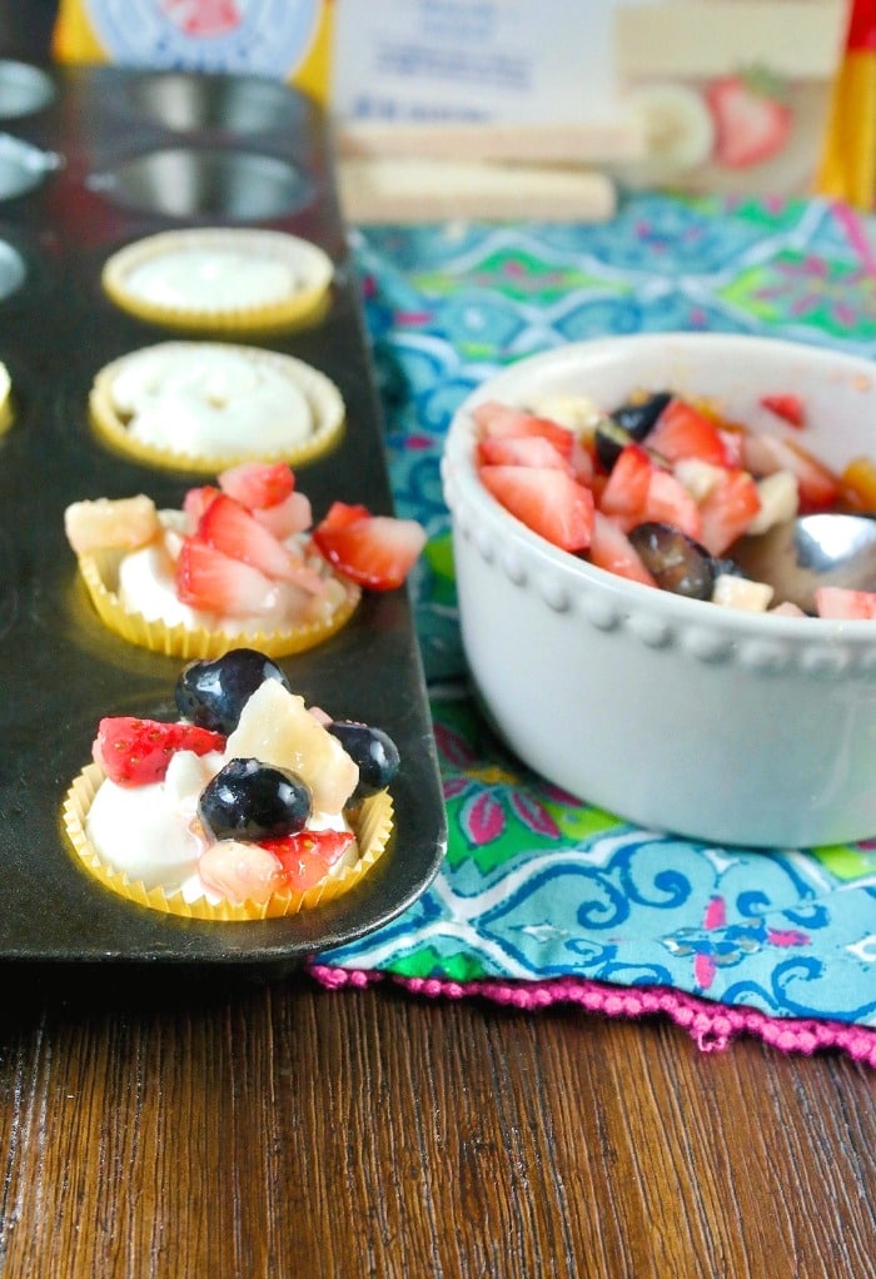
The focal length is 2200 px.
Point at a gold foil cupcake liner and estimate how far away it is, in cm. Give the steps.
Pixel: (277, 905)
Endpoints: (76, 856), (368, 869)
Apparent size = √((368 − 76)² + (869 − 856)²) = 292 px
True size ≈ 4.3 cm
Distance = focal length × true size ÷ apparent size = 2200 × 4.3 ÷ 292 = 32.4 cm
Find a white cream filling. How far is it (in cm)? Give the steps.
Pixel: (168, 827)
Endpoints: (85, 827), (349, 827)
Apparent size = 349 − 85 = 264 px
True size ≈ 3.9 cm
Distance = focal length × true size ÷ apparent size = 2200 × 3.9 ÷ 264 = 32.5 cm
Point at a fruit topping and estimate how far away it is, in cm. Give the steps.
Pixel: (294, 745)
Endpoints: (247, 702), (351, 795)
Apparent size = √((351 − 247)² + (795 − 702)²) = 140 px
True size ≈ 2.0 cm
Distance = focal length × true size ÷ apparent size = 2200 × 2.0 ÷ 140 = 31.4 cm
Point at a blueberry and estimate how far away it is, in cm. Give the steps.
Pixel: (254, 802)
Endpoints: (198, 804), (310, 800)
Apparent size = √((310 − 198)² + (804 − 800)²) = 112 px
True size ≈ 1.6 cm
Distance = focal length × true size ÷ apparent size = 2200 × 1.6 ÷ 112 = 31.4 cm
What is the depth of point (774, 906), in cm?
35.8
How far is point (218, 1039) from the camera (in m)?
0.33
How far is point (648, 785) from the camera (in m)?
0.36
